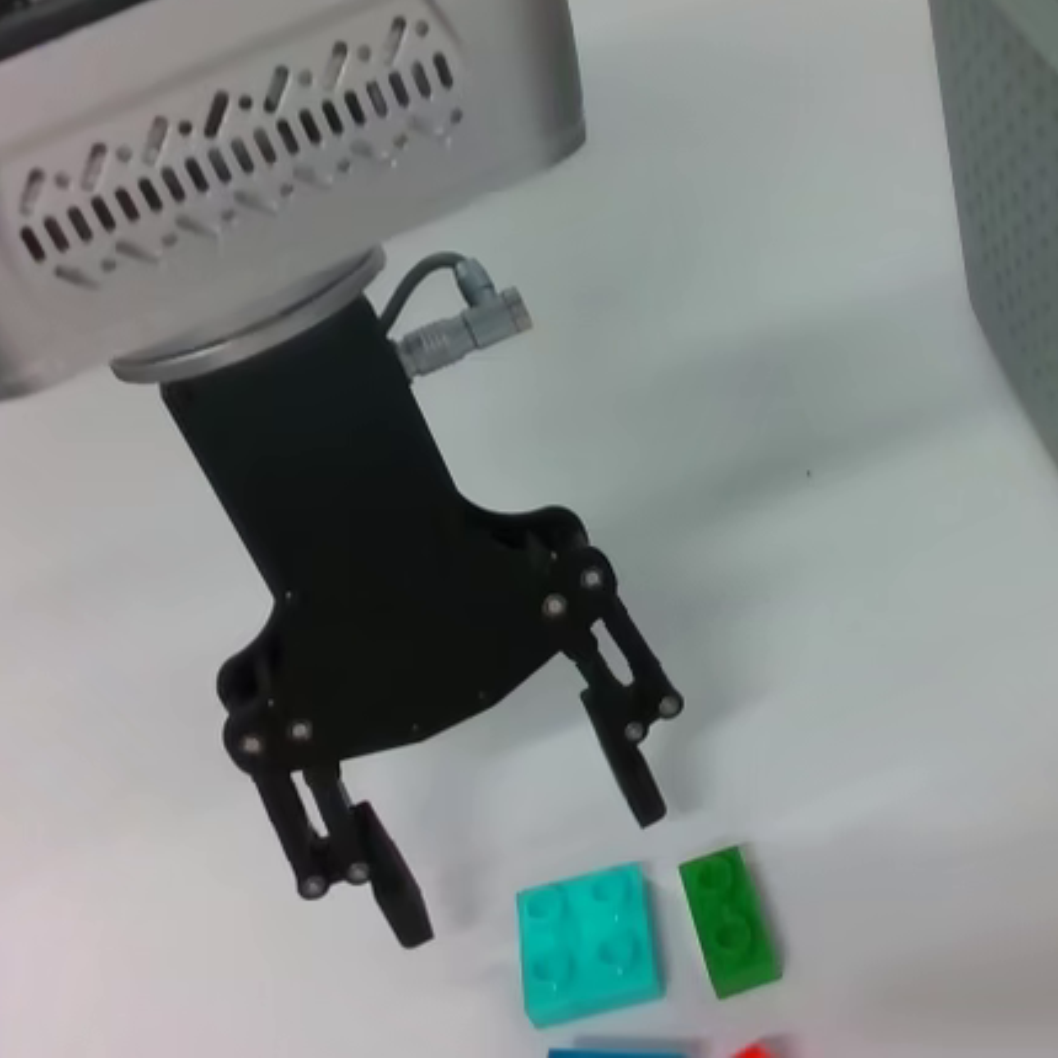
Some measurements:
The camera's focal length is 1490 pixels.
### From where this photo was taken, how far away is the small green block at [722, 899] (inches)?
13.8 in.

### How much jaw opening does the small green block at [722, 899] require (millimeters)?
Close to 15 mm.

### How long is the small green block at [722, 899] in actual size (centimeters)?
Probably 3.1 cm.

